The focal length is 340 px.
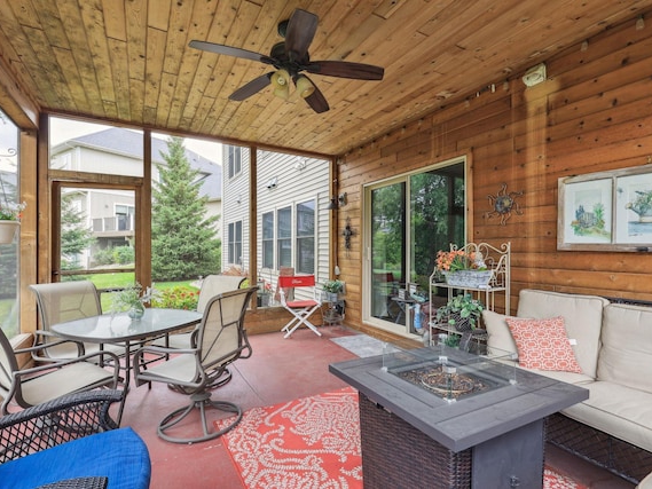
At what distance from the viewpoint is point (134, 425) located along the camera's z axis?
2.61 m

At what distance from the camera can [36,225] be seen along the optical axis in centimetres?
392

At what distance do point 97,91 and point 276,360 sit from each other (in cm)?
355

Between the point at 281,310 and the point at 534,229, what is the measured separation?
3.79m

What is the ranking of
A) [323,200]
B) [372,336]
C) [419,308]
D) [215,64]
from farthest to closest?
[323,200] → [372,336] → [419,308] → [215,64]

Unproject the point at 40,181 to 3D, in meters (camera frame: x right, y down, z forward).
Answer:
(-3.32, -0.73, 3.98)

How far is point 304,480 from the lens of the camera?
196 centimetres

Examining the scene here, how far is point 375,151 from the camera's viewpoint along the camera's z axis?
5.14 meters

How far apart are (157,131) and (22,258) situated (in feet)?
7.09

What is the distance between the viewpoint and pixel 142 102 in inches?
152

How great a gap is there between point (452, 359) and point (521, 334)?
82 cm

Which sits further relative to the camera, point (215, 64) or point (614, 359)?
point (215, 64)

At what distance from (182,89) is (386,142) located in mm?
2732

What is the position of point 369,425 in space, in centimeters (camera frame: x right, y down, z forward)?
(23, 96, 177)

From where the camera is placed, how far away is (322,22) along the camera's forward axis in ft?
8.20

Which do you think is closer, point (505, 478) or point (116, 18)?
point (505, 478)

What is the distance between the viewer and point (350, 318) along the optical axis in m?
5.68

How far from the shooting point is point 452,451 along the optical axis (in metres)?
1.31

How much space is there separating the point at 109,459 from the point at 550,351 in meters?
2.70

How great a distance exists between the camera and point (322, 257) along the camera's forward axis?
6.21 m

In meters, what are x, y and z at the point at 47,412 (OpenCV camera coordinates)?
(-1.30, 0.79, 1.60)

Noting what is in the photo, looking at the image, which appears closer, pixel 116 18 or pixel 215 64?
pixel 116 18

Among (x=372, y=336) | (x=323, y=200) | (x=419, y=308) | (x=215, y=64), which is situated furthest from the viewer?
(x=323, y=200)
